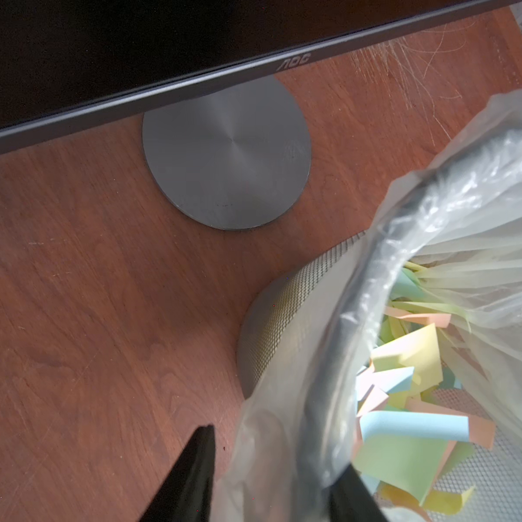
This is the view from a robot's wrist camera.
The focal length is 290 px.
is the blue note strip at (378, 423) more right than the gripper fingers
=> yes
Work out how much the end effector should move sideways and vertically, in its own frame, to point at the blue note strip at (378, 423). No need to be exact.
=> 0.07 meters to the right; 0.09 meters down
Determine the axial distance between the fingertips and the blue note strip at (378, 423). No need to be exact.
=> roughly 0.06 meters
